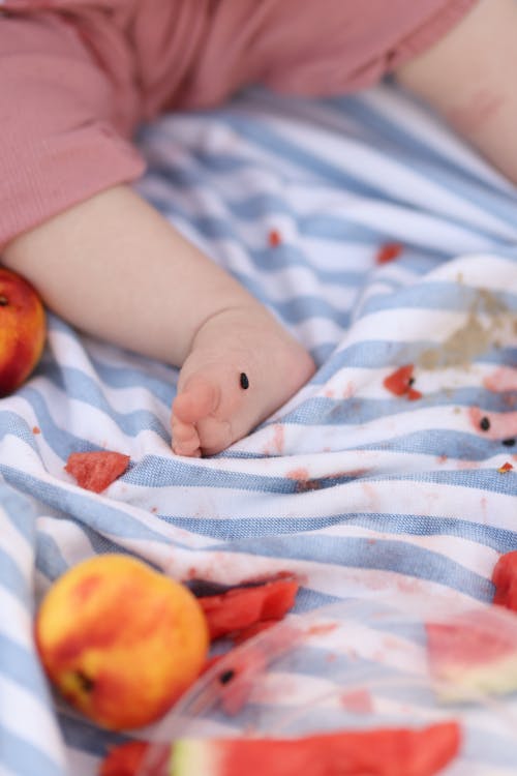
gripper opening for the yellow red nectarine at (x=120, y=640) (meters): 0.06
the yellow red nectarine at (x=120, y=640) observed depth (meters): 0.48
